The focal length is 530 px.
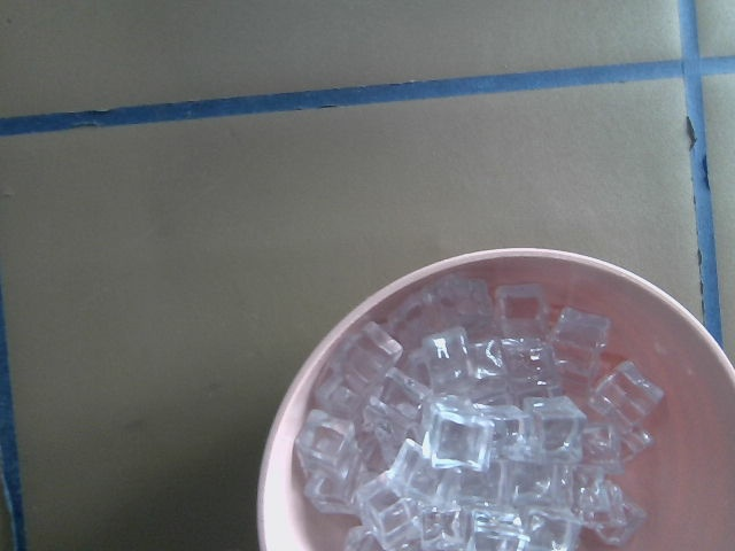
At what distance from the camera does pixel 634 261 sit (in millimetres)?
310

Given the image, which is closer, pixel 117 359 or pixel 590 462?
pixel 590 462

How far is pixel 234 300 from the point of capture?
29.9cm

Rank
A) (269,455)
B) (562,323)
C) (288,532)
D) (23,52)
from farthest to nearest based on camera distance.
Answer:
(23,52) > (562,323) > (288,532) > (269,455)

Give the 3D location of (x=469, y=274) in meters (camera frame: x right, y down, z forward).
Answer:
(0.045, 0.000, 0.236)

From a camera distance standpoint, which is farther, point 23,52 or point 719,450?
point 23,52

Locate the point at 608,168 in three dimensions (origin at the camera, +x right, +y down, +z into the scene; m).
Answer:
(0.138, -0.061, 0.307)

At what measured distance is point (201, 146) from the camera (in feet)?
0.97

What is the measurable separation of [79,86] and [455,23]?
21.2cm

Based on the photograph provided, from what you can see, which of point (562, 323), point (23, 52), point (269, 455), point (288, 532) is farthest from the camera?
point (23, 52)

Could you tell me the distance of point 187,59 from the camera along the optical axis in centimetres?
29.4

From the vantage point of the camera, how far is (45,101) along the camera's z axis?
29.1 cm

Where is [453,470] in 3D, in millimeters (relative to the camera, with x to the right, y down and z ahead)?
(35, 83, 224)

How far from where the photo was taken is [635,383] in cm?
25.9

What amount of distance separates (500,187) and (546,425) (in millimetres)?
136

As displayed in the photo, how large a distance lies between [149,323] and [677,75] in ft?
1.10

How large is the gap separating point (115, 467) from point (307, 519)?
12.4 cm

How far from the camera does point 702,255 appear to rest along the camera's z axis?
0.31 metres

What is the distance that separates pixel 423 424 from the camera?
239 millimetres

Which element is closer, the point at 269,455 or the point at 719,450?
the point at 269,455

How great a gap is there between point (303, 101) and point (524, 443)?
0.694 ft

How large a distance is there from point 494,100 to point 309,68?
0.11 metres

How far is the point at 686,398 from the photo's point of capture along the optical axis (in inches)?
9.53
